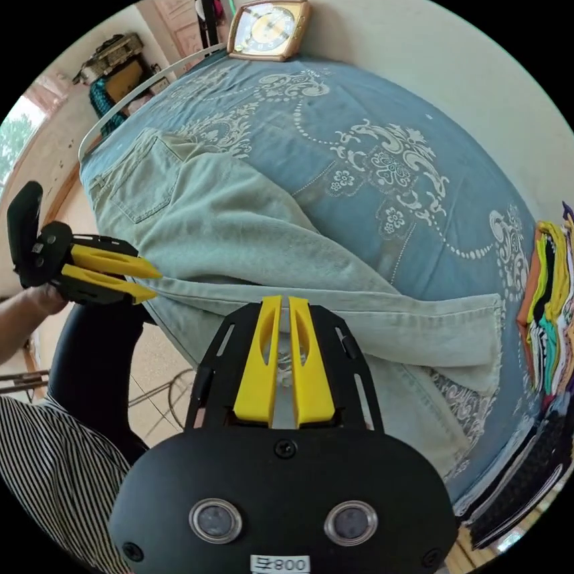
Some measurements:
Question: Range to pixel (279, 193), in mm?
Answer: About 267 millimeters from the camera.

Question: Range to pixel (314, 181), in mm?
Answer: About 318 millimeters from the camera.

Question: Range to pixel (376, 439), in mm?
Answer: About 42 millimeters from the camera.

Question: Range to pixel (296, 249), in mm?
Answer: About 245 millimeters from the camera.

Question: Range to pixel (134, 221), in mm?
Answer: About 307 millimeters from the camera.

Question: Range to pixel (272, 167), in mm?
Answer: About 330 millimeters from the camera.

